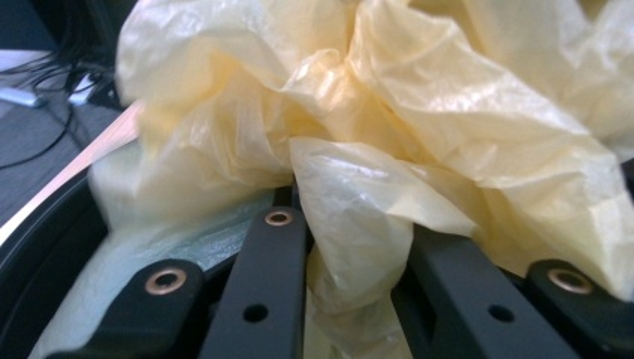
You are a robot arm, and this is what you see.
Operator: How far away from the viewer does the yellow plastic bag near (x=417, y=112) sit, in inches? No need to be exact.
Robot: 3
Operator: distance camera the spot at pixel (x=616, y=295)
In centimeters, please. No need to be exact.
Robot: 6
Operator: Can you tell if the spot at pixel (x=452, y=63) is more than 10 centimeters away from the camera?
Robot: No.
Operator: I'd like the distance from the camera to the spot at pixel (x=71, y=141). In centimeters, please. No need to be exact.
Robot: 137
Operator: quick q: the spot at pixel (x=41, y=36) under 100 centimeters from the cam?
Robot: No.
